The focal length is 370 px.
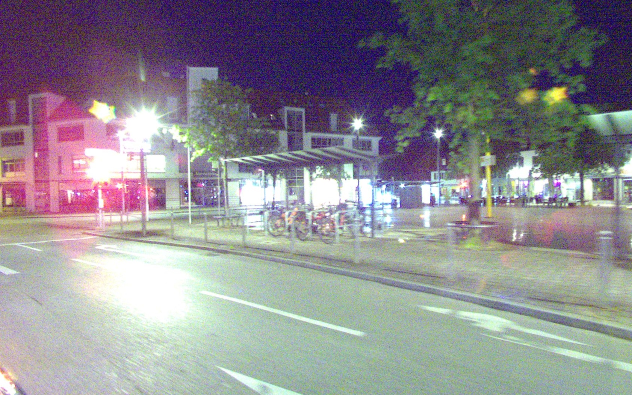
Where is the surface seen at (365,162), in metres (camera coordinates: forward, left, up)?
(11.04, -1.43, 0.98)

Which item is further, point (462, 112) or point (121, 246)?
point (121, 246)

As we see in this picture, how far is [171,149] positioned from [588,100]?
4297 centimetres

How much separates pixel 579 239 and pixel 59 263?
521 inches

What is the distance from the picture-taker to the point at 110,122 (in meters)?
40.6

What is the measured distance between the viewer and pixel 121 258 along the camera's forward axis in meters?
9.54

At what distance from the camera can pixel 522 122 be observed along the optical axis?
942 centimetres

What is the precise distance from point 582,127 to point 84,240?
53.3ft

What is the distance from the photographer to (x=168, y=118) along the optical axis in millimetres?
44353

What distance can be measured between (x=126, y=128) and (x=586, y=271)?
4477 centimetres

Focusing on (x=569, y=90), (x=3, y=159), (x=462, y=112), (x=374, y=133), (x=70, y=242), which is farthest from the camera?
(x=374, y=133)

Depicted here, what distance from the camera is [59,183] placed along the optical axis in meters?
41.2

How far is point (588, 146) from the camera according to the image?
114ft

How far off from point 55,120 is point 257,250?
43.2m

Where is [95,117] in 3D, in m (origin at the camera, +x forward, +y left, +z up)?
(39.78, 24.07, 8.52)

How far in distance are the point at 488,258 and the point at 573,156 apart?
36.0 m

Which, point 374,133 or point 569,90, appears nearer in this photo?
point 569,90

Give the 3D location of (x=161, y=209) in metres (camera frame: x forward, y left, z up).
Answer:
(43.58, 18.30, -1.35)

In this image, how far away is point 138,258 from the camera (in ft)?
31.2

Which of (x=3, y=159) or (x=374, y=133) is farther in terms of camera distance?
(x=374, y=133)

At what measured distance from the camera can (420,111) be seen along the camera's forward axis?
999cm

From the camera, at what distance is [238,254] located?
31.4 ft

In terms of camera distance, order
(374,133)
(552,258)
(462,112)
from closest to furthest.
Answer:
(552,258) → (462,112) → (374,133)
